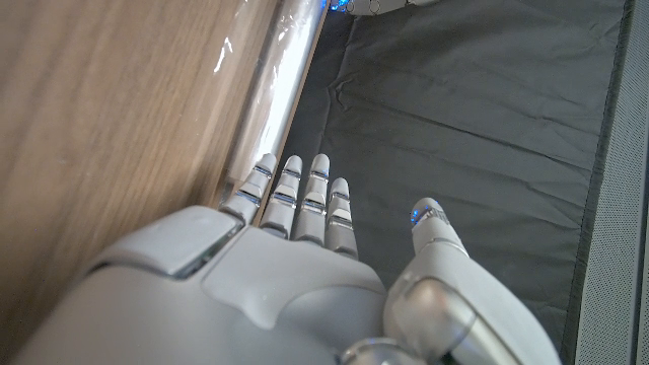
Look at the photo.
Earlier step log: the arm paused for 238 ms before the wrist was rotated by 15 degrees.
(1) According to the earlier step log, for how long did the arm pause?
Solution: 238 ms
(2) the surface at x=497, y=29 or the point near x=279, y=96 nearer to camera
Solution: The point near x=279, y=96
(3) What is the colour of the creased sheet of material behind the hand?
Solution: The creased sheet of material is dark grey.
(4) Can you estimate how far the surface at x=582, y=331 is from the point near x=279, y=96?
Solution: ~0.924 metres
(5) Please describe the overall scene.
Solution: A robotic hand with its fingers extended occupies the lower part of the view. A wood-grain surface with a glossy strip along its edge lies to the left, while a creased sheet of material fills much of the background. A finely textured panel runs along the right side.
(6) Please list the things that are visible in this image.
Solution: The image shows a robotic hand, a wood-grain surface, a shiny strip along its edge, a sheet of fabric-like material, and a perforated or mesh-like panel.
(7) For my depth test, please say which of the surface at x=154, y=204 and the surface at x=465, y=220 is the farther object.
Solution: The surface at x=465, y=220
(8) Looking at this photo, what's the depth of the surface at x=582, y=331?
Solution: ~0.601 metres
